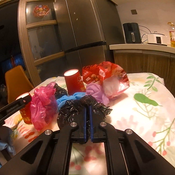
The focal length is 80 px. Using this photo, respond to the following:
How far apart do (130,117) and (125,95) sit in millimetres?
89

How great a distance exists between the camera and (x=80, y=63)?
104.5 cm

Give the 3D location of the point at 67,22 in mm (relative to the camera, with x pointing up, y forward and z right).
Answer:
(844, 818, -256)

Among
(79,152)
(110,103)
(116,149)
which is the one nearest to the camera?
(116,149)

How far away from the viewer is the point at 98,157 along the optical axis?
0.351 feet

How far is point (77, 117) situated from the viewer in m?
0.10

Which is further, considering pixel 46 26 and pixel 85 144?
pixel 46 26

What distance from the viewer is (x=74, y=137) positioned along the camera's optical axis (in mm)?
67

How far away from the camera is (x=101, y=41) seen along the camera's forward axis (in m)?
0.71

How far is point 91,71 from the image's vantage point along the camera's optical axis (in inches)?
8.98

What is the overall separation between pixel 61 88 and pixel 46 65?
988 millimetres

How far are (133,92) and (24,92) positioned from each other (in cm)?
136.5

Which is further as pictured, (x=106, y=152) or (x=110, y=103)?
(x=110, y=103)

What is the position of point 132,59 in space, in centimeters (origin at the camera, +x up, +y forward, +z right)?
(27.5, 69.8, 44.3)

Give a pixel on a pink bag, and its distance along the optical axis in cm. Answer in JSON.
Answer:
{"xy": [43, 105], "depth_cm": 16.6}

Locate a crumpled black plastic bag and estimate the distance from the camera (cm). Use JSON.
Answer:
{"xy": [67, 111], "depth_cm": 13.3}

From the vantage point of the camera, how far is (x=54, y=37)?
43.22 inches

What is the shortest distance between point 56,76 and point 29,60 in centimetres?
50.6

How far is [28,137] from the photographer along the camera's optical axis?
0.481 feet
